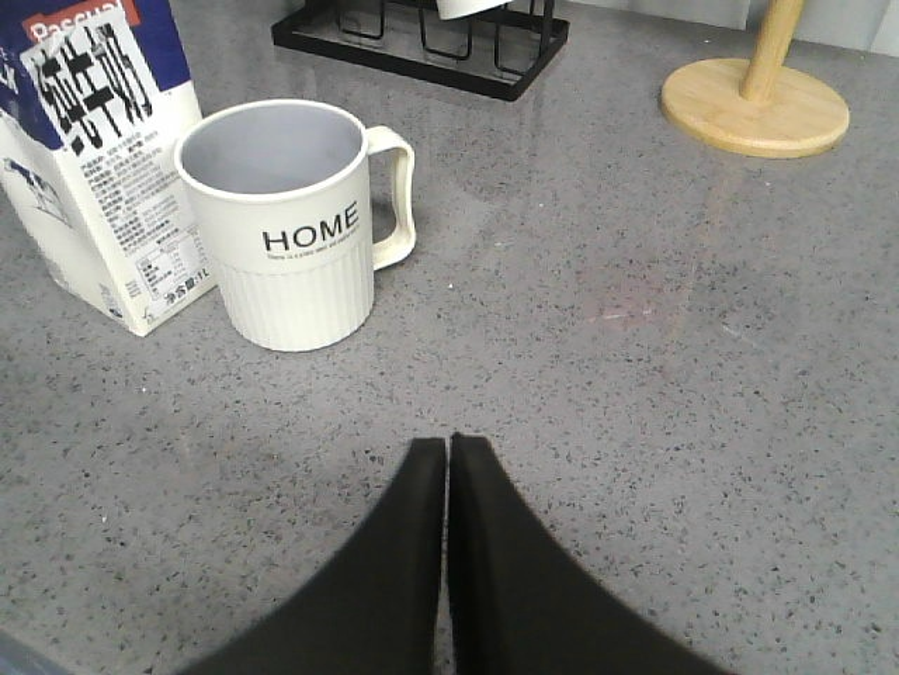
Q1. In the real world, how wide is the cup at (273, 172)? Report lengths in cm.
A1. 11.1

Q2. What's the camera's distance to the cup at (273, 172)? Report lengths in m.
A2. 0.352

